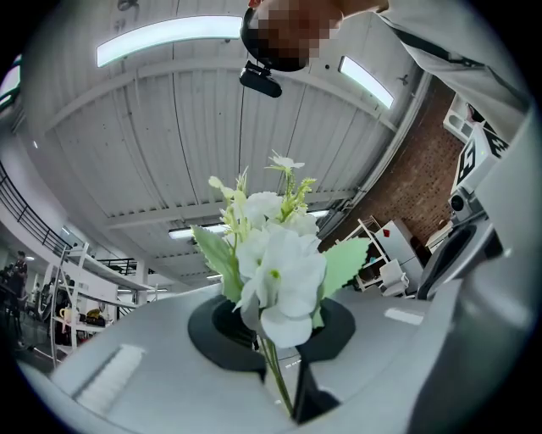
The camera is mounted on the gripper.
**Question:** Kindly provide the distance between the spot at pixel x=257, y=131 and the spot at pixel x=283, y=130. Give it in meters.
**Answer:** 0.37 m

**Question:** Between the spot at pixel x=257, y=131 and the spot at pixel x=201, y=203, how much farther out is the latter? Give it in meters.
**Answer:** 0.63 m

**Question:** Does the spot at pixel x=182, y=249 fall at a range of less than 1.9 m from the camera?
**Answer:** no

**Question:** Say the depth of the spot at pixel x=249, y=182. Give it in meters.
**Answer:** 2.11 m

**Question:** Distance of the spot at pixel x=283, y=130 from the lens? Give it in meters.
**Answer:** 1.57 m

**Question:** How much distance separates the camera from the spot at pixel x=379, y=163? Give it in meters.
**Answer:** 2.22 m

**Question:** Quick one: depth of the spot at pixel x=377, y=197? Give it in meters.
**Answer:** 2.68 m

